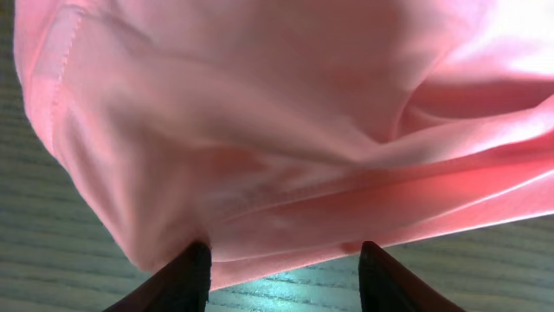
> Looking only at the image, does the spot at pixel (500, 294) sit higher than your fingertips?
No.
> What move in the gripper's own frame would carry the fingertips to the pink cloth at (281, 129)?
To get to the pink cloth: 0.1 in right, 1.6 in up and 0.6 in forward.
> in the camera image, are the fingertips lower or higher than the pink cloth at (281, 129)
The fingertips are lower in the camera image.
